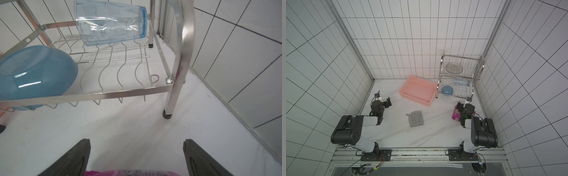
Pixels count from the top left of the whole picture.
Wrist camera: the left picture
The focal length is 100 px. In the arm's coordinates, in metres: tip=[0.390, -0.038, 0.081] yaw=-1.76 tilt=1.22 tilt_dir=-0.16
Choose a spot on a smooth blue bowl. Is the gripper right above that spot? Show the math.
Smooth blue bowl: at (35, 73)
Where the gripper would land: (141, 158)
Error right in the picture: about -0.143 m
Error up in the picture: about 0.077 m
Picture right, in the arm's axes = (cos(yaw), sin(yaw)) = (cos(-1.76), sin(-1.76)) = (-0.188, -0.982)
Picture up, in the arm's axes = (-sin(yaw), cos(yaw)) = (0.982, -0.188)
Move = error right * picture right + error up * picture up = -0.143 * (-0.188, -0.982) + 0.077 * (0.982, -0.188) = (0.102, 0.126) m
Target = tip + move = (0.390, -0.038) + (0.102, 0.126) = (0.492, 0.088) m
Distance to move = sqrt(0.102^2 + 0.126^2) = 0.162 m
Lined up (within 0.02 m)? 0.162 >= 0.02, so no
